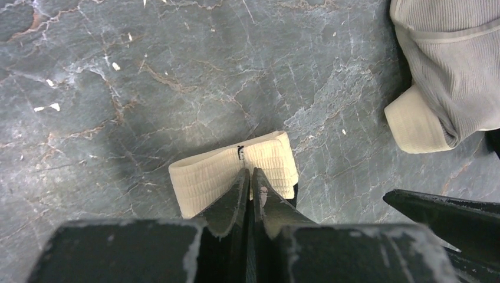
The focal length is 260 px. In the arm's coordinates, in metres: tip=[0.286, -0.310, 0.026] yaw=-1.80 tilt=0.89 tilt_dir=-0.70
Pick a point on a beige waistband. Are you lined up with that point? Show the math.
Beige waistband: pixel (203, 173)
Spot straight below the gripper: (238, 169)
Offset right in the image ≈ -0.030 m
Offset up in the image ≈ 0.004 m
Image right, in the arm's axes = (cos(yaw), sin(yaw)) = (cos(-1.80), sin(-1.80)) = (-0.227, -0.974)
Image up, in the arm's axes = (-sin(yaw), cos(yaw)) = (0.974, -0.227)
Move = offset right × image right + offset up × image up = -0.030 × (-0.227, -0.974) + 0.004 × (0.974, -0.227) = (0.011, 0.028) m
Goal = tip + move = (0.286, -0.310) + (0.011, 0.028) = (0.297, -0.282) m
Length of the move = √(0.011² + 0.028²) = 0.030 m
Lined up (within 0.02 m)? 0.030 ≥ 0.02, so no
